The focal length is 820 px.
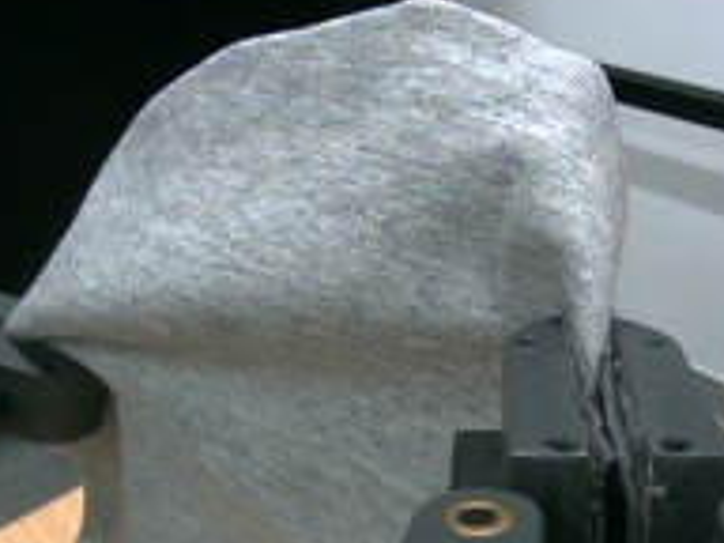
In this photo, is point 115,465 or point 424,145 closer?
point 424,145

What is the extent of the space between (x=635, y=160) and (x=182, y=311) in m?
1.418

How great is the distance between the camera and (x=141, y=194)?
0.601 feet

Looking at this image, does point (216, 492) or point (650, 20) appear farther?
point (650, 20)

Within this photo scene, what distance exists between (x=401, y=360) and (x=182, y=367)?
5.6cm

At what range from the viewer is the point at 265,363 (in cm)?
16.7

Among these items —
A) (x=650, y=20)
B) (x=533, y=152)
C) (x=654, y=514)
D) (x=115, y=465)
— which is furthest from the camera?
(x=650, y=20)

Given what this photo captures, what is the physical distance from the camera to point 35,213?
1460mm

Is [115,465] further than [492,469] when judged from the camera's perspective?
Yes

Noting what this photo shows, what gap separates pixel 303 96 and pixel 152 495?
98mm

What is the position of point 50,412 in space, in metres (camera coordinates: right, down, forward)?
(-0.066, 0.031, 0.191)

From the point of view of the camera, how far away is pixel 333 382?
0.158m

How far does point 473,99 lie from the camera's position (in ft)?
0.450

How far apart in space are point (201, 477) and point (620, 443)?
0.119 meters

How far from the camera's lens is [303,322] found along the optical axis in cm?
15.5

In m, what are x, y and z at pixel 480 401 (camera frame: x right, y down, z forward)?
(0.020, 0.022, 0.137)

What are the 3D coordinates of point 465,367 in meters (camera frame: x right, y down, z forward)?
(0.018, 0.016, 0.137)

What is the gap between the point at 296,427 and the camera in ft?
0.549

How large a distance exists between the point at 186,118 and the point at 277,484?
0.079 m

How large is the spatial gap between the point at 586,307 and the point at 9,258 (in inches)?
57.78

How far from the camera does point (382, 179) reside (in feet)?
0.478

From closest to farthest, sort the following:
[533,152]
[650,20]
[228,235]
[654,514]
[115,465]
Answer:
[654,514]
[533,152]
[228,235]
[115,465]
[650,20]

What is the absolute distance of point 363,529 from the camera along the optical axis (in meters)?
0.162
